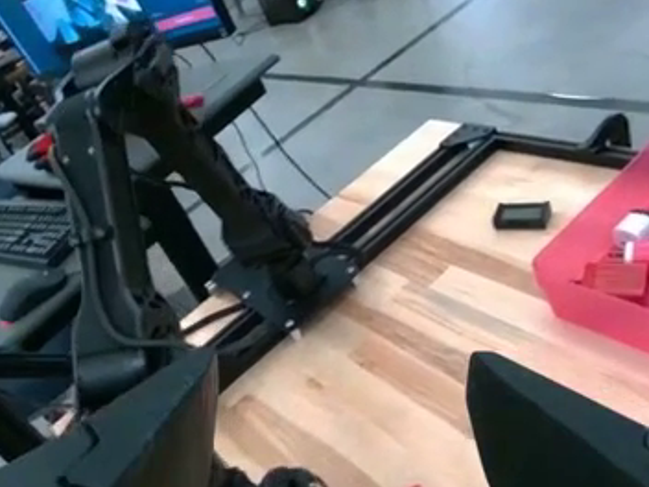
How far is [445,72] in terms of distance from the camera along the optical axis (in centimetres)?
355.5

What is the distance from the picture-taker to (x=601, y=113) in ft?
8.69

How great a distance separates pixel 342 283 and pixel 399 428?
23.0 centimetres

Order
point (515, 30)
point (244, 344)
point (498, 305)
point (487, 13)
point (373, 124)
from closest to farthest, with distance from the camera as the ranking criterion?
point (498, 305) → point (244, 344) → point (373, 124) → point (515, 30) → point (487, 13)

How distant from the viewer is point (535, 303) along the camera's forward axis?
64.9 centimetres

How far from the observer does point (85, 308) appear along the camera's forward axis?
16.04 inches

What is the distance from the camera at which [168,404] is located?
0.08 meters

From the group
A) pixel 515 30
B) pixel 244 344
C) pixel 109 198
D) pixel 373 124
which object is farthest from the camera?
pixel 515 30

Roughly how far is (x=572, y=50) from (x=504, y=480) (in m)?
3.50

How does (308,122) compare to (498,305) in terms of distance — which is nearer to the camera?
(498,305)

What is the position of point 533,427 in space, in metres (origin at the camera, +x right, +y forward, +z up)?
(0.029, 0.083, -0.025)

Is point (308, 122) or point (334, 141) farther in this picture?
point (308, 122)

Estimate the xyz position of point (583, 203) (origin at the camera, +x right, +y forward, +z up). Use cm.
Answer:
(31.3, 74.5, 4.7)

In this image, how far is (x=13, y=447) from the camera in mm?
579

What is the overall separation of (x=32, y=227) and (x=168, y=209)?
0.946ft

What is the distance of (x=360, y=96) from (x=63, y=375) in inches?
131.52

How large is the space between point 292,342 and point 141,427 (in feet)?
2.25

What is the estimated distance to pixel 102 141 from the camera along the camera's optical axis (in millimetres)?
416

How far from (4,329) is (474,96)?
9.000ft

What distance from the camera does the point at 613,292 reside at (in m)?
0.58

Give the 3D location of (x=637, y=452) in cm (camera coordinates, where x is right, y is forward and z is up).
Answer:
(3.6, 6.9, -2.4)

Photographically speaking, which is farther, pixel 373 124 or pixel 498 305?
pixel 373 124

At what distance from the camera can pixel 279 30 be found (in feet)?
18.63
